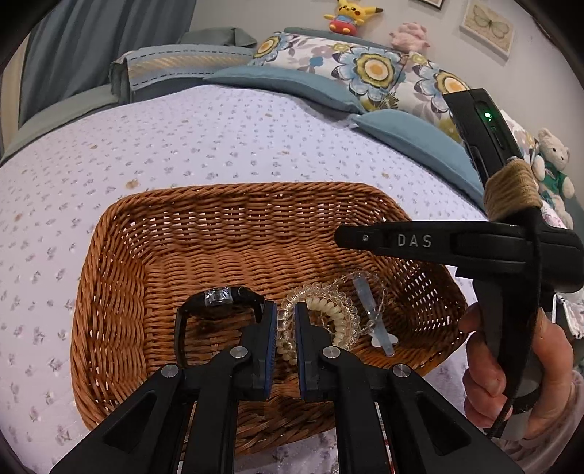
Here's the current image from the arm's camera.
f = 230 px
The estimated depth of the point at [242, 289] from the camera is 0.128 m.
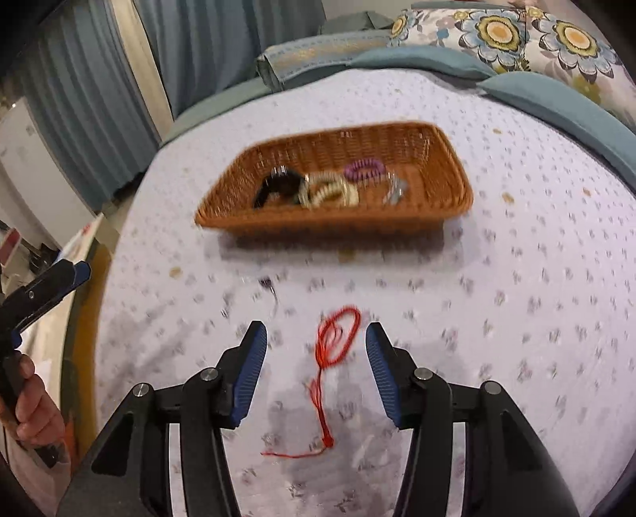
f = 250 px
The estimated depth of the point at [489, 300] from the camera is 0.167 m.
